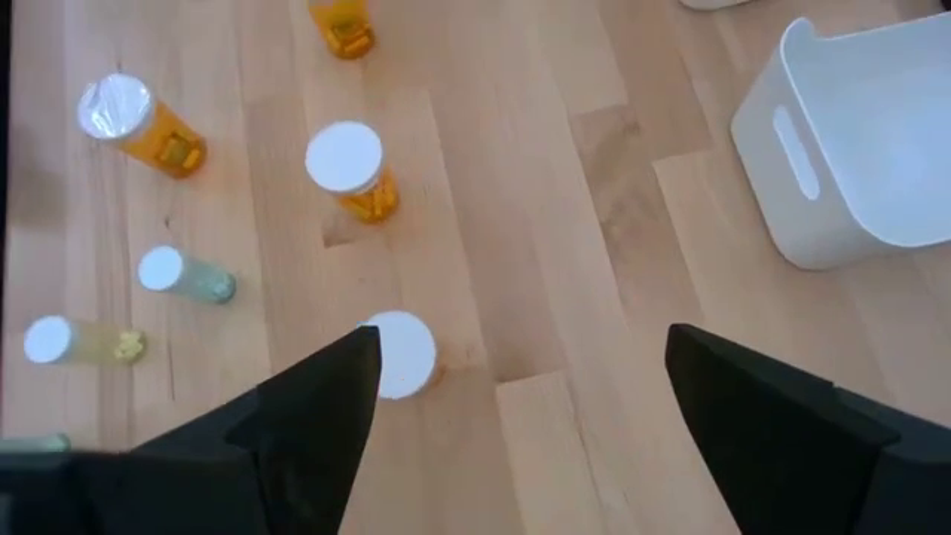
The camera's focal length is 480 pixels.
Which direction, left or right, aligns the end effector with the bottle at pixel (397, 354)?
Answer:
Left.
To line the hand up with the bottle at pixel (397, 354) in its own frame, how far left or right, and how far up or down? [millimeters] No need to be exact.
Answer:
Left by 52 millimetres, down by 73 millimetres.
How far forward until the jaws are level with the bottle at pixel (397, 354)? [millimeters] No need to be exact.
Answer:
121 millimetres.
